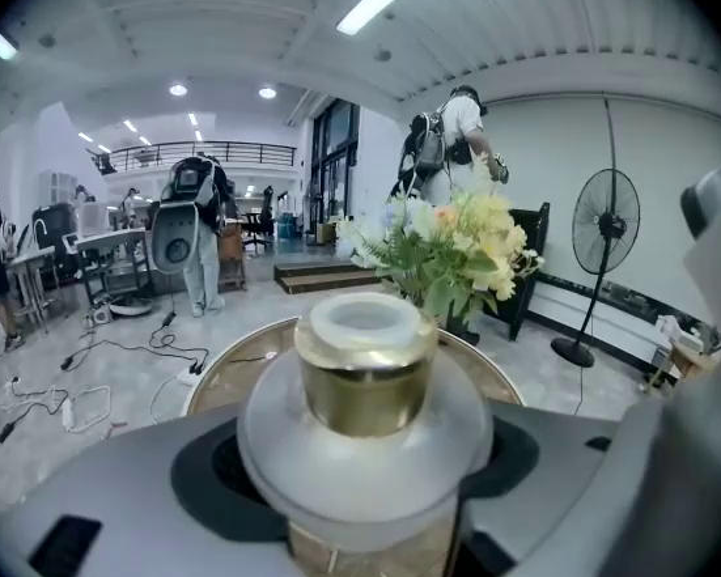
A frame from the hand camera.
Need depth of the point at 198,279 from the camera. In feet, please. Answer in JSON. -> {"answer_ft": 4}
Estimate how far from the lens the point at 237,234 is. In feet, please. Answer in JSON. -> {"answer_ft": 6}
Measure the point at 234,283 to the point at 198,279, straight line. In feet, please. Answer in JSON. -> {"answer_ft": 2}
